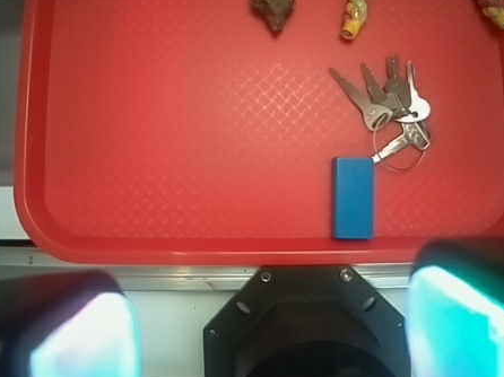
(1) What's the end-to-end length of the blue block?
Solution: 2.4 in
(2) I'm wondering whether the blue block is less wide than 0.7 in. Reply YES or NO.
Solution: NO
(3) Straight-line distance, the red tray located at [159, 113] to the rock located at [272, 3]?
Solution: 4.8 in
